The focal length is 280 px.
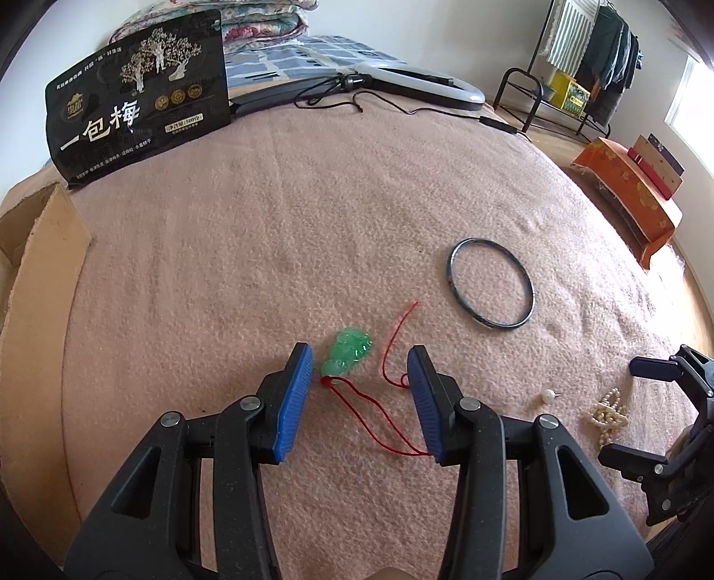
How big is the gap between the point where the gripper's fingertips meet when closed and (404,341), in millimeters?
25

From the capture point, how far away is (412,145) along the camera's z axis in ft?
0.84

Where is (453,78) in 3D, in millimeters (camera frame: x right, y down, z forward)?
(211, -447, 458)

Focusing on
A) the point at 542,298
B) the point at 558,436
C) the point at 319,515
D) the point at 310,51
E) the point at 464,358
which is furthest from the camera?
the point at 310,51

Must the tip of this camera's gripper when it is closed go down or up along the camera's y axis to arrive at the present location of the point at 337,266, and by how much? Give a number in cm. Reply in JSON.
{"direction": "up", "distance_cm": 4.3}

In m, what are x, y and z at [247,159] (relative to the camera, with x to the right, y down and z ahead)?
(-0.097, -0.108, 0.213)

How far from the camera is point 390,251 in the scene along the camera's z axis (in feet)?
0.56

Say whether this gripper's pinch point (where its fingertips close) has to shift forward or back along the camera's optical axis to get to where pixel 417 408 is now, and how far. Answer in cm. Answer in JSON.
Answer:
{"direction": "back", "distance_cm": 3.4}

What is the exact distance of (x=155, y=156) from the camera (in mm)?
216

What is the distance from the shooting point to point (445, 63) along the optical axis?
130.8 centimetres

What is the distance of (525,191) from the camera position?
9.59 inches

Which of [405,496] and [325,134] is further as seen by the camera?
[325,134]

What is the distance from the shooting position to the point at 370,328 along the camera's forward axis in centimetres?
14.0

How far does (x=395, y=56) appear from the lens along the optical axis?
1219 millimetres

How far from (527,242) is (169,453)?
25.4 cm

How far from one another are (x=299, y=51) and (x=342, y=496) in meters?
0.99

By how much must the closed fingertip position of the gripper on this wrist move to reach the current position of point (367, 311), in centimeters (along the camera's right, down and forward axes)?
(0.5, -1.9, 1.4)

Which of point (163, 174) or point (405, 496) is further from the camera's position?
point (163, 174)

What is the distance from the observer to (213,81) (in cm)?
21.0

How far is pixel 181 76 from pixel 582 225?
477 millimetres

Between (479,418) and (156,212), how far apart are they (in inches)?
9.32

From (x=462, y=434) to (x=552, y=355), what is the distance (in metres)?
0.12

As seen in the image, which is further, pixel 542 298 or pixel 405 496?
pixel 542 298

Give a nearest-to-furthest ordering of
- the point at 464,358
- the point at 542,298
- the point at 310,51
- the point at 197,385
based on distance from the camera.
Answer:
the point at 197,385
the point at 464,358
the point at 542,298
the point at 310,51

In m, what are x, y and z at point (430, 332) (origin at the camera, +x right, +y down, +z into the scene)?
(0.039, 0.027, 0.142)

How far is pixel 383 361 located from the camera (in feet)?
0.43

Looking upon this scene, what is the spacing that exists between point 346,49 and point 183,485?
109.8 centimetres
